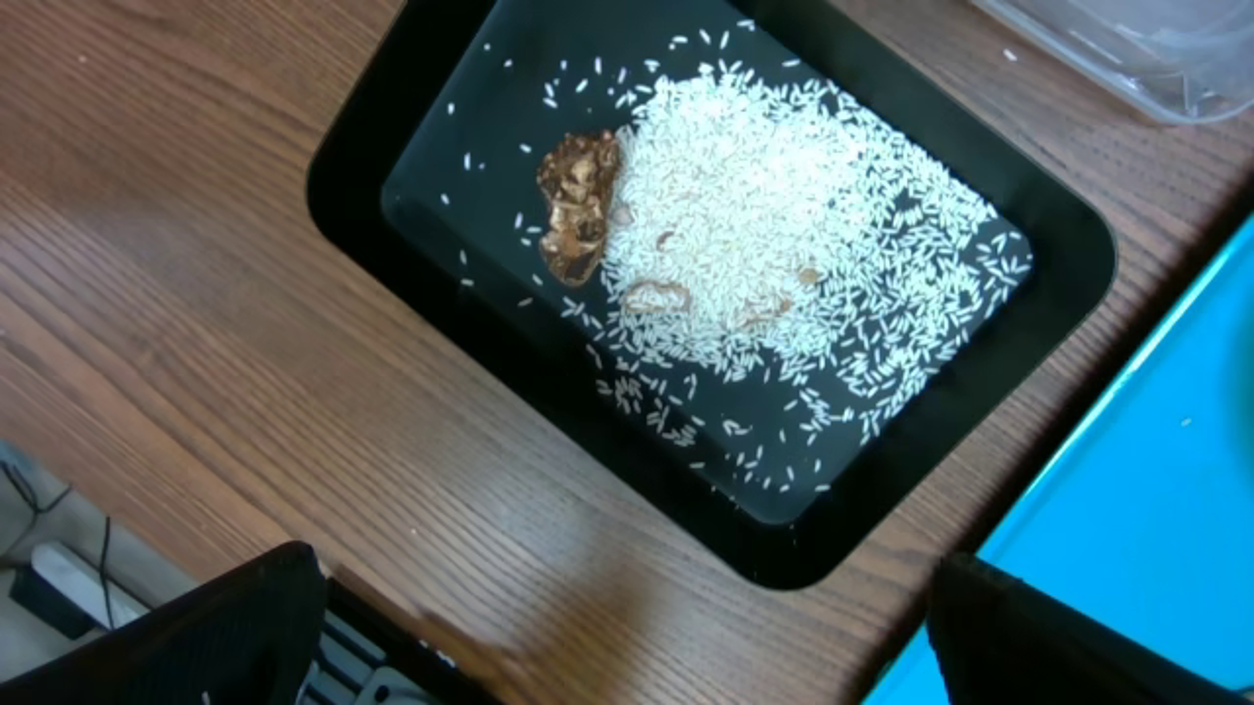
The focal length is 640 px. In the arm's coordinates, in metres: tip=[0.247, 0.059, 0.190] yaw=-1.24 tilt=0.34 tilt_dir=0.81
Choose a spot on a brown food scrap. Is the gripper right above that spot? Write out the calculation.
Brown food scrap: at (577, 175)
Where the gripper would land: (698, 366)
Gap right in the image ≈ -0.049 m
Gap up in the image ≈ 0.080 m
Image right, in the arm's axes = (cos(yaw), sin(yaw)) = (cos(-1.24), sin(-1.24)) = (0.325, -0.946)
Image up, in the arm's axes = (-sin(yaw), cos(yaw)) = (0.946, 0.325)
Move = gap right · image right + gap up · image up = -0.049 · (0.325, -0.946) + 0.080 · (0.946, 0.325) = (0.060, 0.072) m
Goal = tip + move = (0.247, 0.059) + (0.060, 0.072) = (0.307, 0.131) m
Distance to move = √(0.060² + 0.072²) = 0.094 m
Lined up (within 0.02 m)? 0.094 ≥ 0.02, so no
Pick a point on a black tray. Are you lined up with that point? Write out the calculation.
Black tray: at (786, 539)
Where the gripper would land: (698, 366)
Gap right in the image ≈ 0.042 m
Gap up in the image ≈ -0.077 m
Image right, in the arm's axes = (cos(yaw), sin(yaw)) = (cos(-1.24), sin(-1.24)) = (0.325, -0.946)
Image up, in the arm's axes = (-sin(yaw), cos(yaw)) = (0.946, 0.325)
Move = gap right · image right + gap up · image up = 0.042 · (0.325, -0.946) + (-0.077) · (0.946, 0.325) = (-0.059, -0.065) m
Goal = tip + move = (0.247, 0.059) + (-0.059, -0.065) = (0.188, -0.006) m
Distance to move = √((-0.059)² + (-0.065)²) = 0.088 m
Lined up (within 0.02 m)? 0.088 ≥ 0.02, so no
